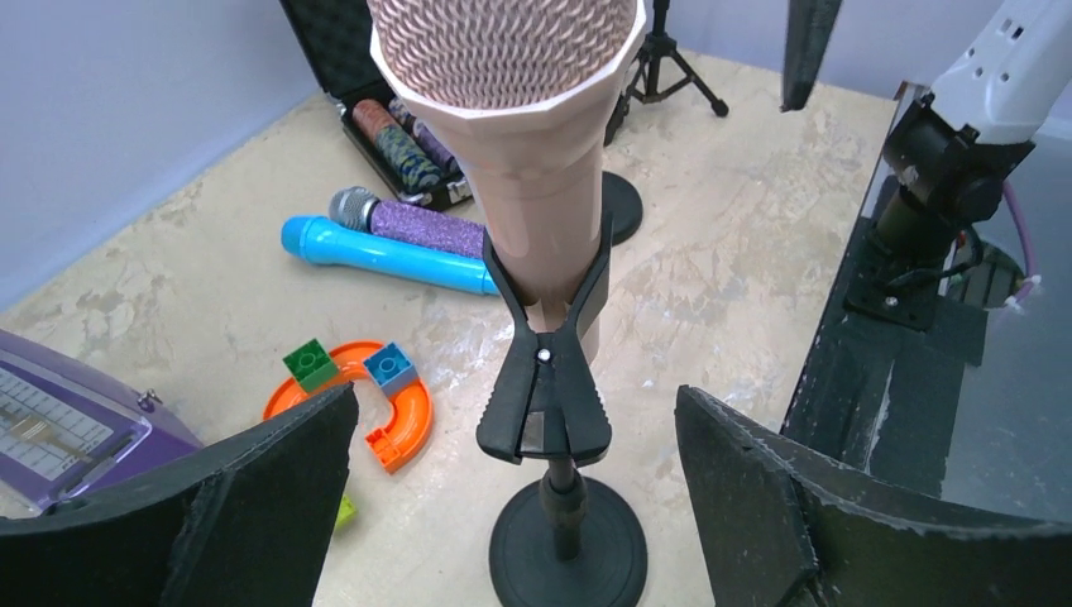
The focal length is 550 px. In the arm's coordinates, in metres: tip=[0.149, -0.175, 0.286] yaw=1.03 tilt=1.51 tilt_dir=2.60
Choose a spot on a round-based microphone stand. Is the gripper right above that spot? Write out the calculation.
Round-based microphone stand: at (568, 557)
Going straight down, the gripper lands at: (517, 409)
Offset right in the image ≈ 0.010 m
Offset up in the image ≈ 0.021 m, after correcting for the viewing angle (in raw pixels, the point is below the landing spot)
Image right, in the arm's axes = (cos(yaw), sin(yaw)) = (cos(1.03), sin(1.03)) = (0.515, 0.857)
Image up, in the arm's axes = (-sin(yaw), cos(yaw)) = (-0.857, 0.515)
Move = offset right · image right + offset up · image up = 0.010 · (0.515, 0.857) + 0.021 · (-0.857, 0.515) = (-0.013, 0.019) m
Target = tip + move = (0.149, -0.175) + (-0.013, 0.019) = (0.136, -0.156) m
Length of the move = √((-0.013)² + 0.019²) = 0.023 m
Lined up (within 0.02 m)? 0.023 ≥ 0.02, so no
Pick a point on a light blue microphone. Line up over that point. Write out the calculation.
Light blue microphone: at (317, 240)
Going straight down, the gripper lands at: (517, 409)
Offset right in the image ≈ -0.225 m
Offset up in the image ≈ 0.307 m
Image right, in the arm's axes = (cos(yaw), sin(yaw)) = (cos(1.03), sin(1.03)) = (0.515, 0.857)
Image up, in the arm's axes = (-sin(yaw), cos(yaw)) = (-0.857, 0.515)
Move = offset right · image right + offset up · image up = -0.225 · (0.515, 0.857) + 0.307 · (-0.857, 0.515) = (-0.379, -0.035) m
Target = tip + move = (0.149, -0.175) + (-0.379, -0.035) = (-0.230, -0.210) m
Length of the move = √((-0.379)² + (-0.035)²) = 0.381 m
Lined up before moving (within 0.02 m)? 0.381 ≥ 0.02, so no
